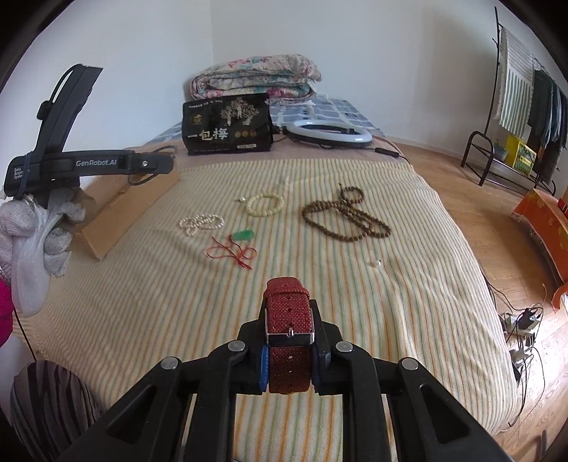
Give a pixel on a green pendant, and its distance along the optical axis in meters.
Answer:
(243, 235), 0.289 meters

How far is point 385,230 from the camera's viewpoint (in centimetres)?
29.2

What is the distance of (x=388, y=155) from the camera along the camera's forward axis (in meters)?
0.503

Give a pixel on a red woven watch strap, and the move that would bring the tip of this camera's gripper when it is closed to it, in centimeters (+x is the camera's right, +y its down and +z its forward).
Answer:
(288, 309), offset (0.0, -1.1, -4.2)

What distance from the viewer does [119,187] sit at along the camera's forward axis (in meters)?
0.400

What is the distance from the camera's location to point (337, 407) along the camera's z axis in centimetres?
14.5

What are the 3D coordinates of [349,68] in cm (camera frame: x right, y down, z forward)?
(47.5, -132.9, 117.0)

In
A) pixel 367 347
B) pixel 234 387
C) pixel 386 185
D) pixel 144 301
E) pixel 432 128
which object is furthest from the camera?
pixel 432 128

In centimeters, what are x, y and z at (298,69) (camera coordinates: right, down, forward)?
(6.9, -93.1, 86.9)

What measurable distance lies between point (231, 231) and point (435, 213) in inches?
13.67

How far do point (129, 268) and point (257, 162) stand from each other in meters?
0.327

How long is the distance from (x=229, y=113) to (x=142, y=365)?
533 mm

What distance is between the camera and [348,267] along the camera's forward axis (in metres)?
0.249

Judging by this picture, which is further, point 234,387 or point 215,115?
point 215,115

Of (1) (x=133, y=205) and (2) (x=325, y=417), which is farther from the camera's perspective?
(1) (x=133, y=205)

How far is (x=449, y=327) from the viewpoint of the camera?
0.183 metres

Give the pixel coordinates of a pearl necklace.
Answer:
[201, 224]

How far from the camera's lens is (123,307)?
210 millimetres

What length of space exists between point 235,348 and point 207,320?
0.151 metres

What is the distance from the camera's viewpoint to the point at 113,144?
22.69 inches

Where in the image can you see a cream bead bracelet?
(265, 204)
